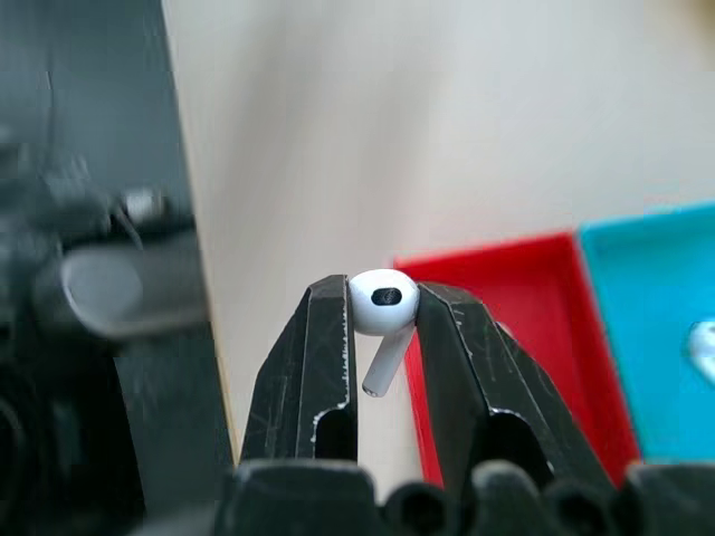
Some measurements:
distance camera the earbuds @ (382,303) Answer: 96 mm
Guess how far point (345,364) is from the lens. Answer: 66 mm
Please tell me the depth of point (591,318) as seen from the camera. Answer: 167 mm
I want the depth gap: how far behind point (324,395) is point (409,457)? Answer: 125 mm
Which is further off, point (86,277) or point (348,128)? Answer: point (86,277)
